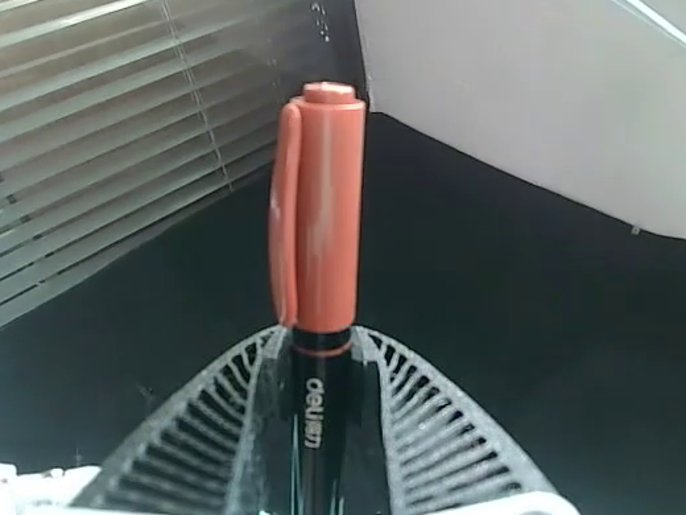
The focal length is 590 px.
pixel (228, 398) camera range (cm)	11
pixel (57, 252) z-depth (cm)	67
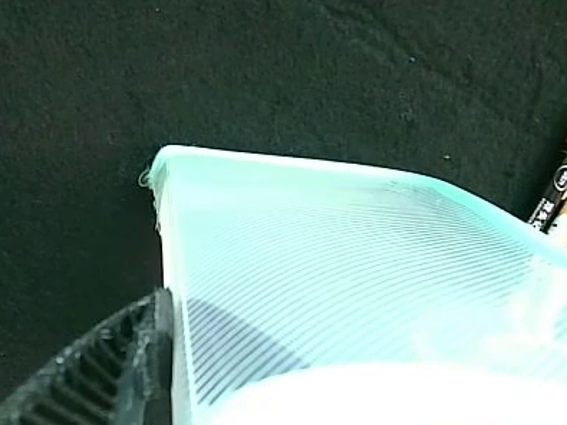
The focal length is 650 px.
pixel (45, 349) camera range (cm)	27
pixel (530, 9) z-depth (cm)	28
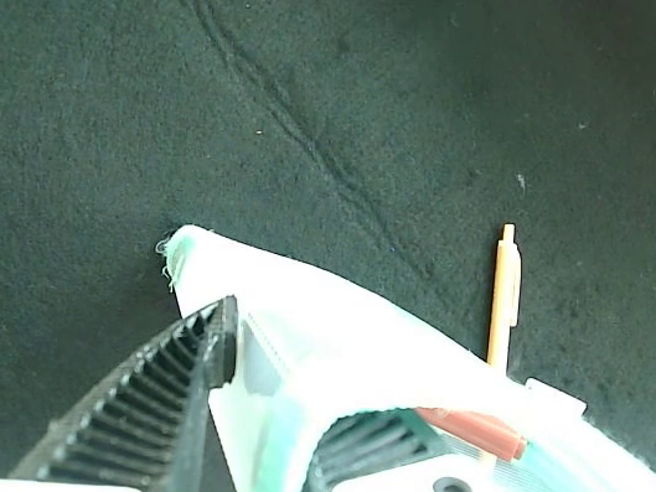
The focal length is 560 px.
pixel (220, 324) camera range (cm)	13
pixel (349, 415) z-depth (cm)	10
